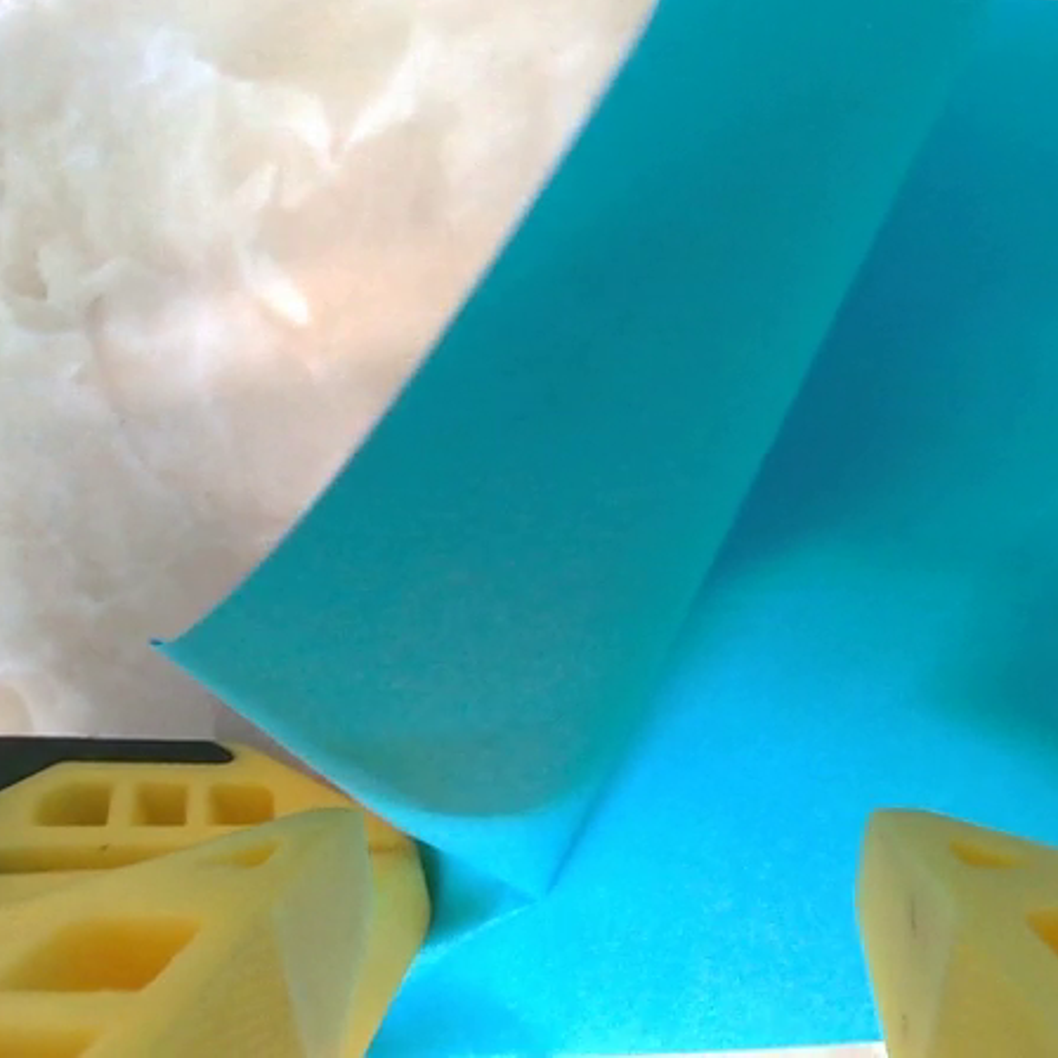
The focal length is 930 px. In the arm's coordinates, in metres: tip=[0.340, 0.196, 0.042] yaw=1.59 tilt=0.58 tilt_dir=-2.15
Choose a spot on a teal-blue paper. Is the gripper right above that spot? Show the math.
Teal-blue paper: pixel (1037, 584)
Spot straight below the gripper: (736, 736)
Gap right in the picture ~ 0.035 m
Gap up in the picture ~ 0.024 m
Picture right, in the arm's axes = (cos(yaw), sin(yaw)) = (cos(1.59), sin(1.59)) = (-0.019, 1.000)
Picture up, in the arm's axes = (-sin(yaw), cos(yaw)) = (-1.000, -0.019)
Move = gap right * picture right + gap up * picture up = 0.035 * (-0.019, 1.000) + 0.024 * (-1.000, -0.019) = (-0.025, 0.035) m
Target = tip + move = (0.340, 0.196) + (-0.025, 0.035) = (0.315, 0.231) m
Distance to move = sqrt((-0.025)**2 + 0.035**2) = 0.043 m
Lined up (within 0.02 m)? 0.043 >= 0.02, so no
